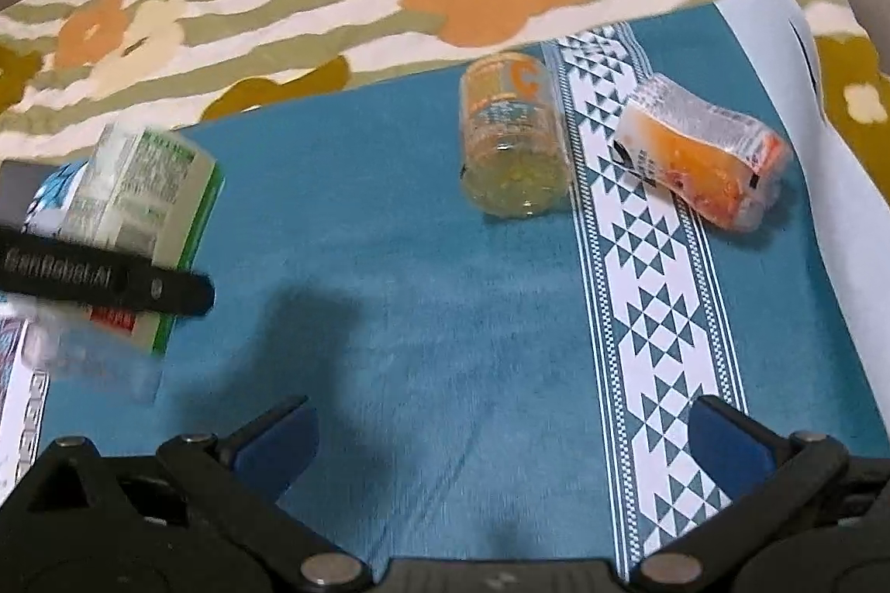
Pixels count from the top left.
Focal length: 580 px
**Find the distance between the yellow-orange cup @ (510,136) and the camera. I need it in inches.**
around 11.5 inches

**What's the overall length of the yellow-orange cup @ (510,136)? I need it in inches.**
around 3.8 inches

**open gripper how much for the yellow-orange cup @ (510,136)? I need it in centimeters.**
around 5.4 centimeters

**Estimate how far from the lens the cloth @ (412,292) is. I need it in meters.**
around 0.321 meters

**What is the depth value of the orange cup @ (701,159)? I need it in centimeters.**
around 27.3 centimeters

